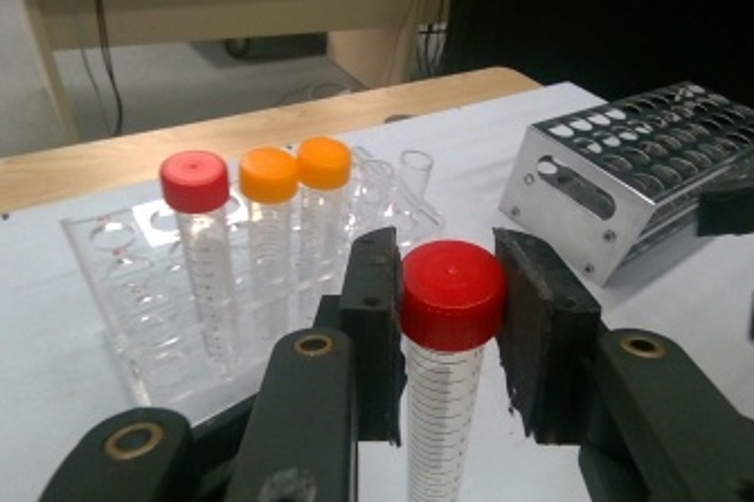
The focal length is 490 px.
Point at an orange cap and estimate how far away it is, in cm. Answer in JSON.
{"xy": [268, 178], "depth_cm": 16.8}
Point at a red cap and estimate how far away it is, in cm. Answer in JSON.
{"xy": [453, 278], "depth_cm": 10.1}
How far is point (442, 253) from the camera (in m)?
0.110
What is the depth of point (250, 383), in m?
0.242
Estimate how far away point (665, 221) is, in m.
0.333
